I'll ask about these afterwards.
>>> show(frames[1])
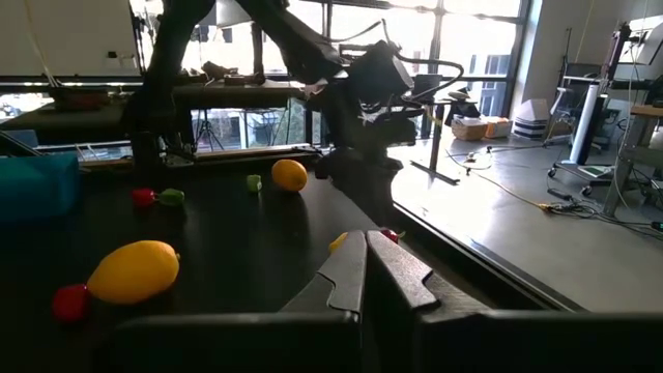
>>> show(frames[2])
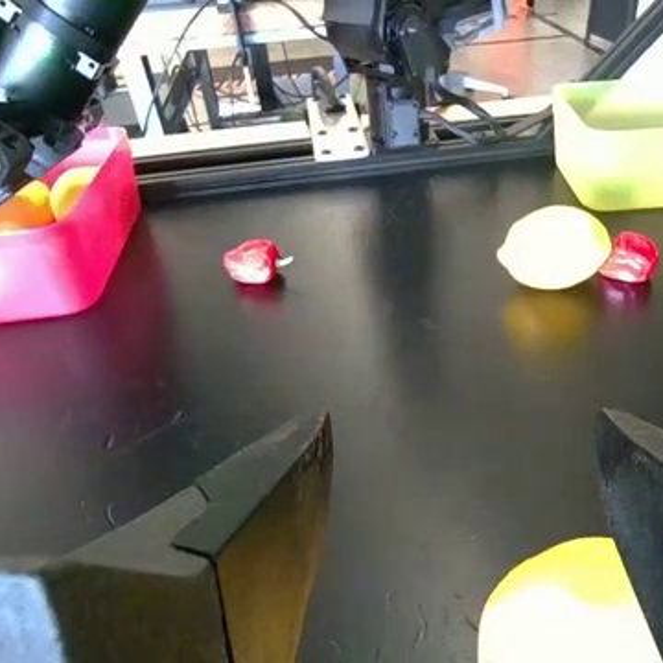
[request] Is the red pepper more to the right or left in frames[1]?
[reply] Left
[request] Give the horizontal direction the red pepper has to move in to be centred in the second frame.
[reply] Left
